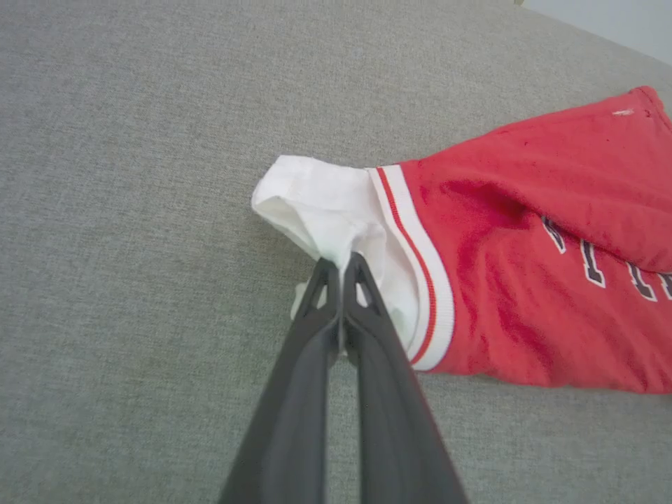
The camera is separated from the spot at pixel <299, 64> by 214 mm.
Between the spot at pixel <525, 187> and the spot at pixel <612, 150>, the distance is 114 mm.
The distance between the lens and the spot at pixel <525, 187> is 185 mm.
A string stretched from the spot at pixel <105, 232> to the spot at pixel <369, 33> would measure 222 mm.
